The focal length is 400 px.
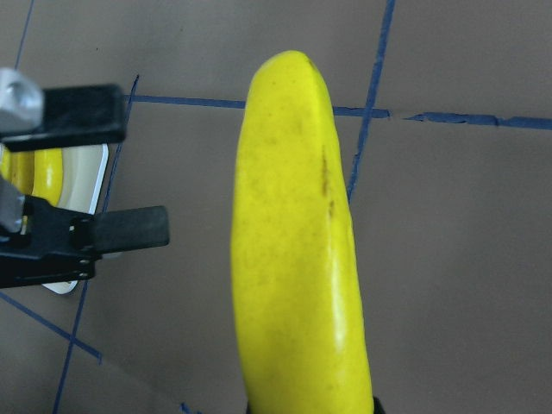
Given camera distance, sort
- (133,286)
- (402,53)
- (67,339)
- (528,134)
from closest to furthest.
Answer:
(528,134)
(402,53)
(133,286)
(67,339)

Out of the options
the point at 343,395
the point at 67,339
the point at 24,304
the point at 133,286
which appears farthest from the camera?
the point at 24,304

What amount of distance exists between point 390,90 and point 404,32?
0.065 m

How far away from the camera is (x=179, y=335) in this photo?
1.728ft

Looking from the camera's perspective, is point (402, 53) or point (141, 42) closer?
point (402, 53)

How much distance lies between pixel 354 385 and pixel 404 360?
302mm

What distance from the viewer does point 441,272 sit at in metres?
0.381

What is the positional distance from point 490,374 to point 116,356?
484 millimetres

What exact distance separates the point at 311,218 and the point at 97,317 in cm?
59.1

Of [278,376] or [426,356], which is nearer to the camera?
[278,376]

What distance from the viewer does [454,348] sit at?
1.202 ft

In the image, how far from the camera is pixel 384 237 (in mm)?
412

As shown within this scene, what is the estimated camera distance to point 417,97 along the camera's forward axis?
0.415m

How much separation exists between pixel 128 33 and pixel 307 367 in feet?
2.298

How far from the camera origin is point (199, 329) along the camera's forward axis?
51.2cm

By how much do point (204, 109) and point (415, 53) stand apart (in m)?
0.285

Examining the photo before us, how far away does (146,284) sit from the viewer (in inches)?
22.45

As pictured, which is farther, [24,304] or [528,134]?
[24,304]

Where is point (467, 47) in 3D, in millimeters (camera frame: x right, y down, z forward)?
(190, -159, 398)

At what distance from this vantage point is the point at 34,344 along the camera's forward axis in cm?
68.0

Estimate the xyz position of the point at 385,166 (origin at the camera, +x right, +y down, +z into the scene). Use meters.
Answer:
(0.114, -0.041, 0.422)

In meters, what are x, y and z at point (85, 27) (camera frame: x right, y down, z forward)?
(-0.356, -0.332, 0.740)

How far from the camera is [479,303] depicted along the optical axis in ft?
1.186
